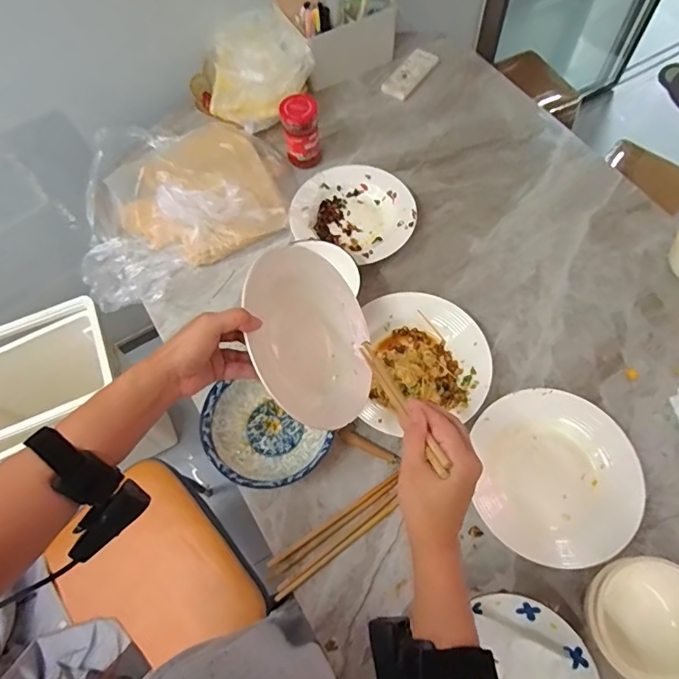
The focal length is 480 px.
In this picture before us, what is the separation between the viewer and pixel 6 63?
89.0cm

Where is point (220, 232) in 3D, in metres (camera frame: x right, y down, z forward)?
(-0.196, -0.177, 0.798)

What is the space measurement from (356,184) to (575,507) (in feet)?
2.018

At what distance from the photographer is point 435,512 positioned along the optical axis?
1.316 feet

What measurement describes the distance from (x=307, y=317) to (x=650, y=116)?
1986 mm

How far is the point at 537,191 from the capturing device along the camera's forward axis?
85.5cm

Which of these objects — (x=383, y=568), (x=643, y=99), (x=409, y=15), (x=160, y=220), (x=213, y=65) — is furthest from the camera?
(x=643, y=99)

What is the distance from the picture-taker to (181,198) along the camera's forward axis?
766mm

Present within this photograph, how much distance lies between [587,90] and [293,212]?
5.534ft

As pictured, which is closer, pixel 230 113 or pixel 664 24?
pixel 230 113

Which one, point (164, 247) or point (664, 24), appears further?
point (664, 24)

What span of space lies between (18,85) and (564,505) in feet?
3.957

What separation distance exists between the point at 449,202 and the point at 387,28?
0.397 metres

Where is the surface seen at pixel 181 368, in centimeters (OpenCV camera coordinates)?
(-14.2, 2.6, 43.7)

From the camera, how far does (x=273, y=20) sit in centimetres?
89.8

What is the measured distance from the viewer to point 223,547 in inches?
36.78

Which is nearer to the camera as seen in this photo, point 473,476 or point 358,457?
point 473,476

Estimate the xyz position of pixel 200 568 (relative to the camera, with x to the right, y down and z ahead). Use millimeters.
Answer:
(-261, 432, 918)

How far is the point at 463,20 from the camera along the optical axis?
1.214m

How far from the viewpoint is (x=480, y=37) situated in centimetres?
127.6

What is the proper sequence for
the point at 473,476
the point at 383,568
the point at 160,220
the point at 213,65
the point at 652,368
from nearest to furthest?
the point at 473,476, the point at 383,568, the point at 652,368, the point at 160,220, the point at 213,65

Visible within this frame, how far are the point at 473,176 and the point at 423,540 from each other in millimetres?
694

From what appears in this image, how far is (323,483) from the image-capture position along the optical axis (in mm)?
664
